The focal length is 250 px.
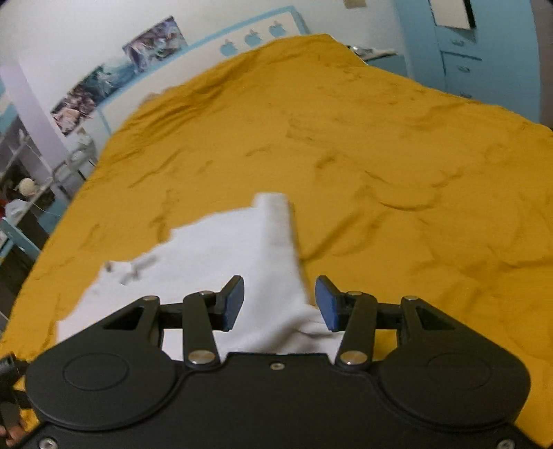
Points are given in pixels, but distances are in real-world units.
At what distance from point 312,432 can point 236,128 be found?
2.463 ft

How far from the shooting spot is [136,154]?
1096 mm

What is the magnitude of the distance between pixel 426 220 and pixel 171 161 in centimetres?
72.3

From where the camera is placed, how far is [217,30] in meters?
1.238

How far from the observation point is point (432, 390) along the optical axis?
41 millimetres

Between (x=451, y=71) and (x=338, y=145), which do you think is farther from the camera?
(x=451, y=71)

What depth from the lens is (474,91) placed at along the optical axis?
103.1 cm

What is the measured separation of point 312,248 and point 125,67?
5.884 feet

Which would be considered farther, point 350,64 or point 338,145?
point 350,64

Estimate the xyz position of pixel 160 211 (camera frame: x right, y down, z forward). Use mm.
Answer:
(-239, -25, 488)

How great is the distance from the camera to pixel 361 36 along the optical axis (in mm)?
1360

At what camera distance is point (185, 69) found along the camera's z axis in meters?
1.336

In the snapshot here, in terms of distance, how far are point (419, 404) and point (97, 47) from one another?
2.051m

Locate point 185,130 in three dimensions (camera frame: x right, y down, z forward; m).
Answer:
(-0.402, -0.410, 1.020)

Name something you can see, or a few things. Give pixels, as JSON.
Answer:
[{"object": "shirt", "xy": [241, 262]}]

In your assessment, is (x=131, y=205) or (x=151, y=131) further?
(x=151, y=131)

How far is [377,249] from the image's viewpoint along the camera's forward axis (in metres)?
0.223

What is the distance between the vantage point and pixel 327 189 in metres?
0.320
